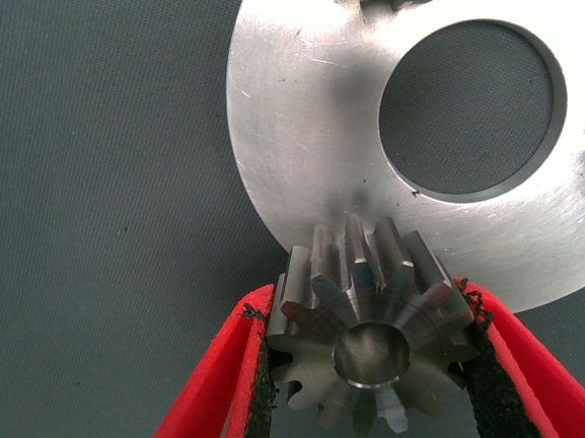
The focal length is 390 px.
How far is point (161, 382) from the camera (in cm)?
15.9
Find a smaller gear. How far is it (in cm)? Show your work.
Location: (368, 343)
Opposite edges: (272, 306), (470, 345)
Size in pixels = sqrt((470 - 272)^2 + (345 - 306)^2) = 202 px
Real size ≈ 4.1 cm
Distance = focal length * real size / size in pixels = 390 * 4.1 / 202 = 7.9 cm
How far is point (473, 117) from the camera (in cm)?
11.3
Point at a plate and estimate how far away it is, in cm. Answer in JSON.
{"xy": [305, 154], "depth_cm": 11.4}
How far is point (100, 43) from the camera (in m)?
0.113
